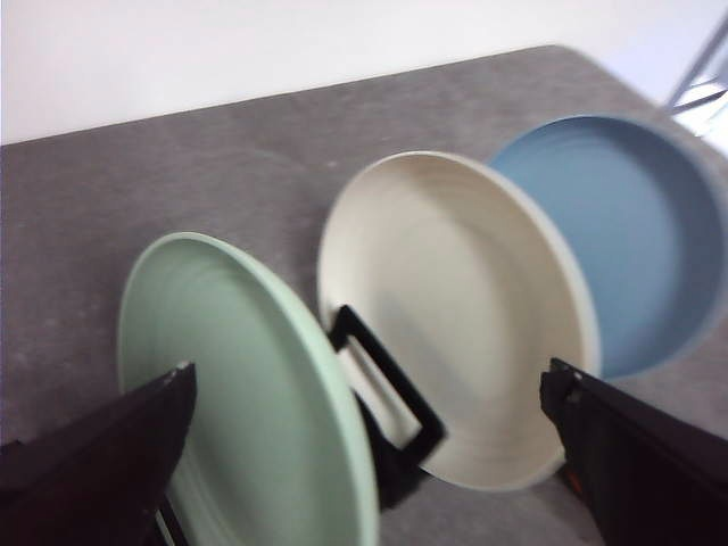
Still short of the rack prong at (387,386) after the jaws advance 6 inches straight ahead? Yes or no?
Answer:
yes
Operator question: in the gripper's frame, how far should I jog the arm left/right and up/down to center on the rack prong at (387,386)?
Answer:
0.4 inches right, 4.9 inches down
